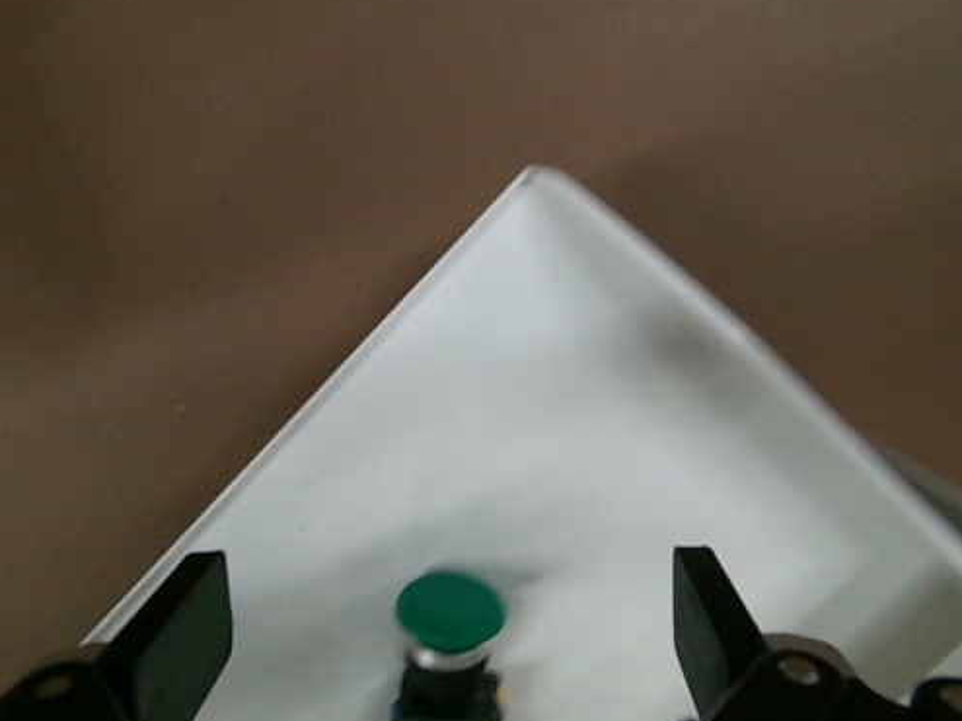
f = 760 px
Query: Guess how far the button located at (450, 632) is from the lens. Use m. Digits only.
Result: 0.295
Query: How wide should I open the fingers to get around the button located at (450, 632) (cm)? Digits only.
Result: 4.3
